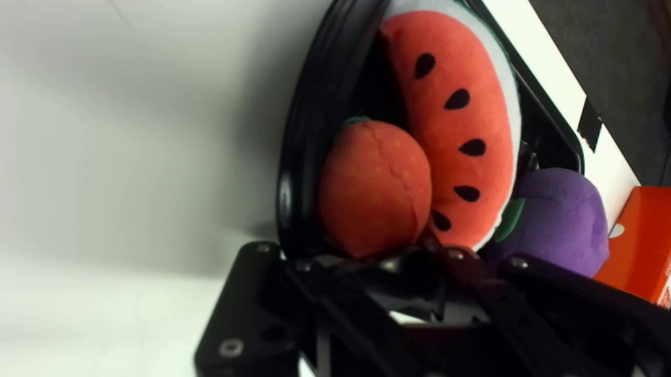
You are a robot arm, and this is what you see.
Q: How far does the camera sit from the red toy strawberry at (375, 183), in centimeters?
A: Somewhere near 13.3 cm.
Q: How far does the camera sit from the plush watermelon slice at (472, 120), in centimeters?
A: The camera is 14.9 cm from the plush watermelon slice at (472, 120).
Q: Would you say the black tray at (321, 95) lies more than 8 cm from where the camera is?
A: Yep.
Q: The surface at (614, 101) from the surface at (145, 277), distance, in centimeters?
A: My estimate is 305.0 cm.
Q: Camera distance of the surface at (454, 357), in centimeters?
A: Approximately 7.5 cm.
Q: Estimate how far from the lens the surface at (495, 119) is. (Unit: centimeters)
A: That's 14.9 cm.
